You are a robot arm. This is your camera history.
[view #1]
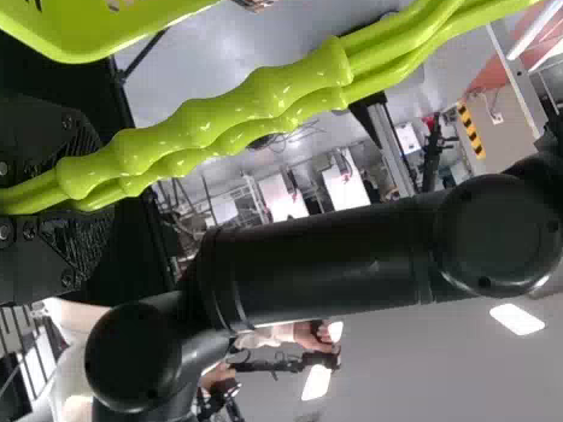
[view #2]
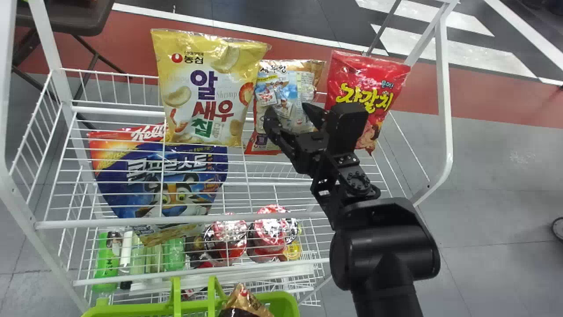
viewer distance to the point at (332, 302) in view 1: 322mm
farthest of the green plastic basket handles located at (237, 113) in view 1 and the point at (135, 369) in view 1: the point at (135, 369) in view 1
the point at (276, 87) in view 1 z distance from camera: 159mm
